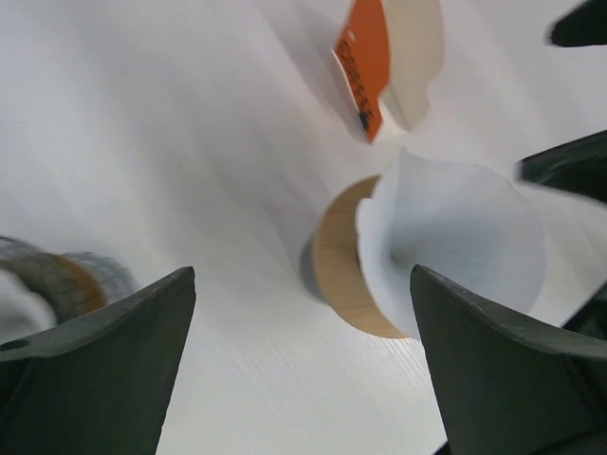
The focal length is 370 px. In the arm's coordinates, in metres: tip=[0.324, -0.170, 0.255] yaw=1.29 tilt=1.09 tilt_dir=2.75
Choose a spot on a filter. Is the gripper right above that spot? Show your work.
Filter: pixel (455, 242)
Going straight down, the gripper lands at: (257, 292)
Error right in the picture ≈ 0.114 m
Error up in the picture ≈ 0.028 m
Picture right, in the arm's axes = (cos(yaw), sin(yaw)) = (cos(1.29), sin(1.29)) = (0.277, 0.961)
Picture up, in the arm's axes = (-sin(yaw), cos(yaw)) = (-0.961, 0.277)
Move = error right × picture right + error up × picture up = 0.114 × (0.277, 0.961) + 0.028 × (-0.961, 0.277) = (0.005, 0.117) m
New position = tip + move = (0.324, -0.170) + (0.005, 0.117) = (0.329, -0.053) m
Length of the move = √(0.005² + 0.117²) = 0.117 m
Lined up (within 0.02 m)? 0.117 ≥ 0.02, so no
